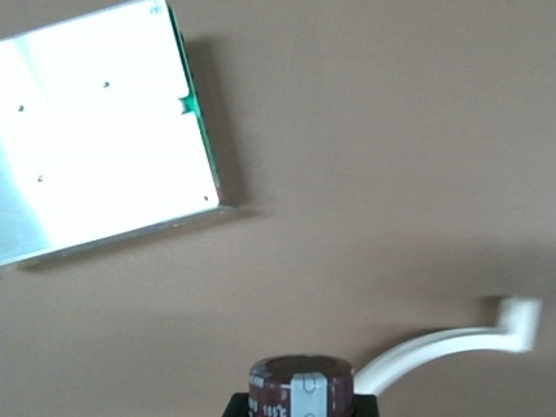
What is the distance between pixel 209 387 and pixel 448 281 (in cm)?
14.1

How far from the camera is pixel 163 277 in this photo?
0.279 metres

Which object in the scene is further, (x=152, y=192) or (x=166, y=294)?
(x=166, y=294)

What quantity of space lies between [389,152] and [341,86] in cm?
4.3

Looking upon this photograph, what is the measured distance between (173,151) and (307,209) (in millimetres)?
74

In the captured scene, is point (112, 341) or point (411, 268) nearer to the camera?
point (411, 268)

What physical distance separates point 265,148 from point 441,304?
12.4 centimetres

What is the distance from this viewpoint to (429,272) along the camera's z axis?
25.7cm

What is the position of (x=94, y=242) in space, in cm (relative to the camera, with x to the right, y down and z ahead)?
(-8.7, 1.7, 24.9)

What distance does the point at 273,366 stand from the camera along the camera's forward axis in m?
0.138

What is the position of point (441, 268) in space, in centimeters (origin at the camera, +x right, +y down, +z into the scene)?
(8.6, 3.1, 25.7)

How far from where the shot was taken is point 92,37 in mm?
245

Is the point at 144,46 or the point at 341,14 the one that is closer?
the point at 144,46

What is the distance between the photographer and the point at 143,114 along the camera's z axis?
0.242 meters

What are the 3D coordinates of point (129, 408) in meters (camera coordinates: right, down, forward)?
(-0.082, 0.111, 0.279)

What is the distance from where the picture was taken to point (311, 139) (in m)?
0.269

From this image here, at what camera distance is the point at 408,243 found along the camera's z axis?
26.0 cm

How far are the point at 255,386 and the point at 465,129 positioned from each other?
0.607 feet

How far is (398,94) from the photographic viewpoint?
263mm

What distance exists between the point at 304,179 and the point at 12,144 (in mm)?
139

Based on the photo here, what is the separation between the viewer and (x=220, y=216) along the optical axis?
10.80 inches
